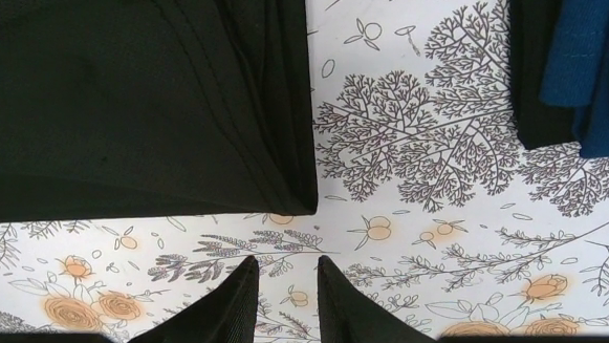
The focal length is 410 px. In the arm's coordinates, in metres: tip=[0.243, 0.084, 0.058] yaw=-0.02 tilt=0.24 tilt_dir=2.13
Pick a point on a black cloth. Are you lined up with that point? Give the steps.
Black cloth: pixel (130, 86)
Where the gripper would land: (298, 206)
Error right in the picture ≈ -0.063 m
Error up in the picture ≈ 0.051 m
Picture right, in the arm's axes = (cos(yaw), sin(yaw)) = (cos(-0.02), sin(-0.02)) = (1.000, -0.020)
Picture up, in the arm's axes = (-sin(yaw), cos(yaw)) = (0.020, 1.000)
Move = error right × picture right + error up × picture up = -0.063 × (1.000, -0.020) + 0.051 × (0.020, 1.000) = (-0.062, 0.052) m
New position = tip + move = (0.243, 0.084) + (-0.062, 0.052) = (0.181, 0.136) m
Distance to move = √((-0.062)² + 0.052²) = 0.081 m
Lined up (within 0.02 m)? 0.081 ≥ 0.02, so no
